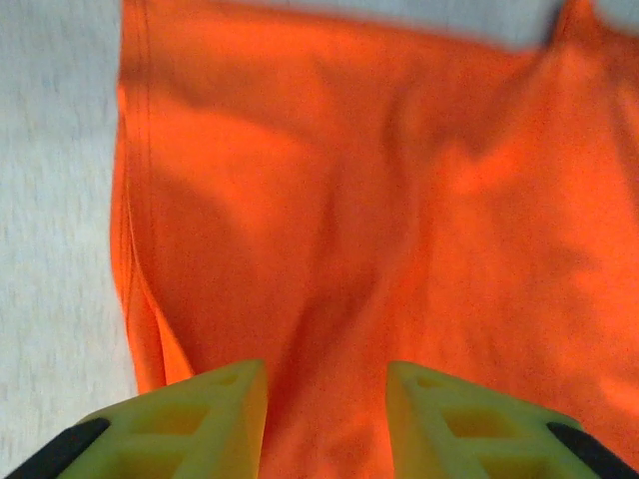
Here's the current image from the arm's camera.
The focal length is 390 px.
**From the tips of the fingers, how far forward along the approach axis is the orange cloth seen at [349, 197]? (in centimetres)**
22.2 cm.

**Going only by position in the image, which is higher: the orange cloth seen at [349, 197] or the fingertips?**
The orange cloth seen at [349, 197].

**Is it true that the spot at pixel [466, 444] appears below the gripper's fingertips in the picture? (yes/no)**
Yes.

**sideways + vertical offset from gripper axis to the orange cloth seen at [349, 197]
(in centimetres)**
1.9 cm to the right / 3.8 cm down.

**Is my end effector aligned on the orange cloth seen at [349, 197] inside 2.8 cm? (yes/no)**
No.

